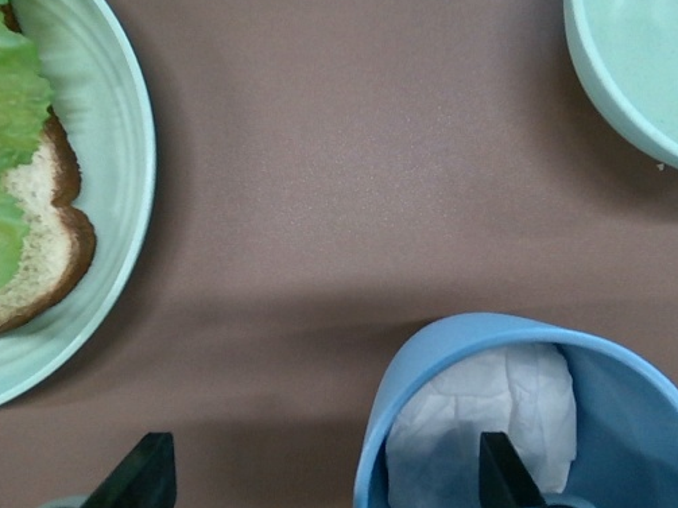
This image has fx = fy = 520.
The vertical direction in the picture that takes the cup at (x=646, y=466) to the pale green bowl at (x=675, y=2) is up.
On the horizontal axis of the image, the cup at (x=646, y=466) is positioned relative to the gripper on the right.
